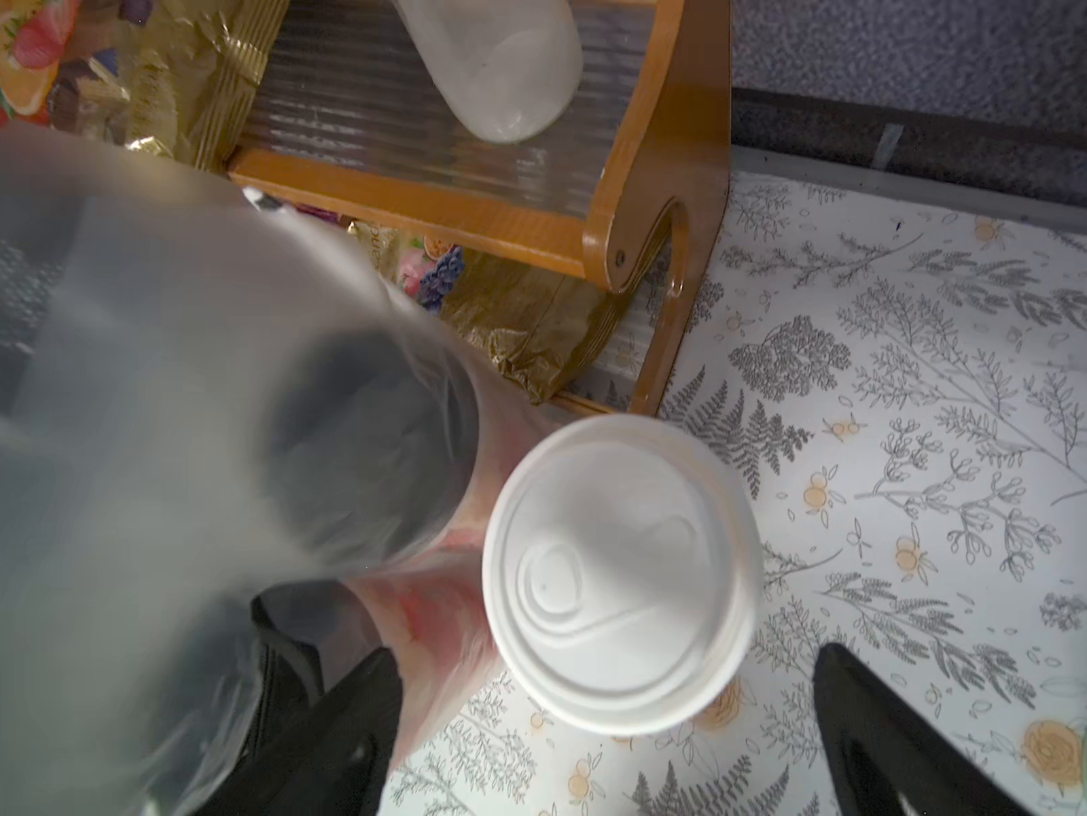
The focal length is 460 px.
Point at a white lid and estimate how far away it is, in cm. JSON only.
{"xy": [621, 572], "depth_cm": 13.1}
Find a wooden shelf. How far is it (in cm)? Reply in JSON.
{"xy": [648, 232], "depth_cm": 20.7}
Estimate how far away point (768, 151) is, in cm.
36.1
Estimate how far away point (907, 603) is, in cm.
26.4
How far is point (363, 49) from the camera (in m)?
0.249
